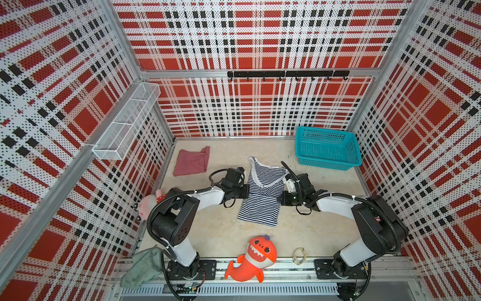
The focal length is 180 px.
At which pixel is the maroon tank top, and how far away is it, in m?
(187, 162), 1.090 m
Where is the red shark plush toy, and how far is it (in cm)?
(263, 247), 72.2 cm
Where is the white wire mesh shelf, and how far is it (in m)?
(113, 145), 0.693 m
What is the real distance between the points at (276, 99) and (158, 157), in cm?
79.4
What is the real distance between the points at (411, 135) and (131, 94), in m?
1.226
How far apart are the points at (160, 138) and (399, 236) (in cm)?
121.9
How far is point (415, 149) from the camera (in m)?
0.744
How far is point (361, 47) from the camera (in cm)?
83.8
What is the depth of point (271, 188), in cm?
98.6
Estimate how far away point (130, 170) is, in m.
0.856
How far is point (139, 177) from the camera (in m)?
0.930
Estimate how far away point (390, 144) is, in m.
0.873
